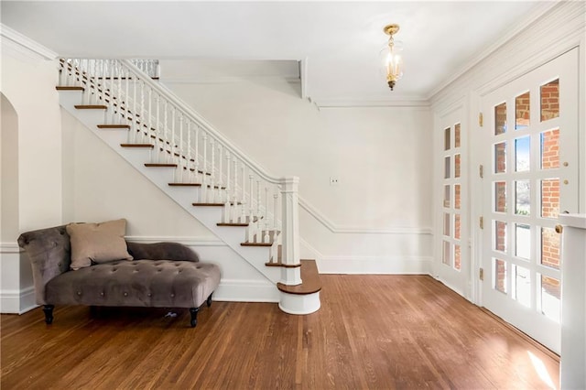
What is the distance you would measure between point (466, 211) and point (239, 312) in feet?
8.51

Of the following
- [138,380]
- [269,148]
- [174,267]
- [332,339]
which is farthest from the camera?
[269,148]

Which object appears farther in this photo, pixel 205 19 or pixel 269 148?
pixel 269 148

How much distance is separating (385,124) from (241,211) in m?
2.36

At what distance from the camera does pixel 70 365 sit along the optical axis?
1733 mm

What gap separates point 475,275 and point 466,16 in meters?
2.35

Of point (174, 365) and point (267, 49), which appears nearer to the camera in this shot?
point (174, 365)

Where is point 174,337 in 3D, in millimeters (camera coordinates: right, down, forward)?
(-936, 1124, 2078)

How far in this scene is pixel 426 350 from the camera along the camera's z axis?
190cm

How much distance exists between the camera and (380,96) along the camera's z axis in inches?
144

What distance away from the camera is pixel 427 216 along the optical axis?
3.73m

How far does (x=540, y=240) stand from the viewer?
78.8 inches

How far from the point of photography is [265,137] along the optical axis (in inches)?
149

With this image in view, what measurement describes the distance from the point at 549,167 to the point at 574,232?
3.27 ft

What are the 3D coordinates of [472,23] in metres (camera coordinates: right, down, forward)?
(1.42, -1.36, 2.08)

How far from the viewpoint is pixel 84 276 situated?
2303mm

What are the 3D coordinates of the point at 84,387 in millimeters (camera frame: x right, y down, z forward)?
(-1220, 1129, 1541)

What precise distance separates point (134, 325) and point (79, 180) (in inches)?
68.2

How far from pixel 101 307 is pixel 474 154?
4.13 meters

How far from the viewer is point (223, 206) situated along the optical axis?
110 inches

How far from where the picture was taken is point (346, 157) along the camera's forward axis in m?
3.77

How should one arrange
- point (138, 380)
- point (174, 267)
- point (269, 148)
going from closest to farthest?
point (138, 380) < point (174, 267) < point (269, 148)

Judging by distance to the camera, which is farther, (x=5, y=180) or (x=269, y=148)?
(x=269, y=148)
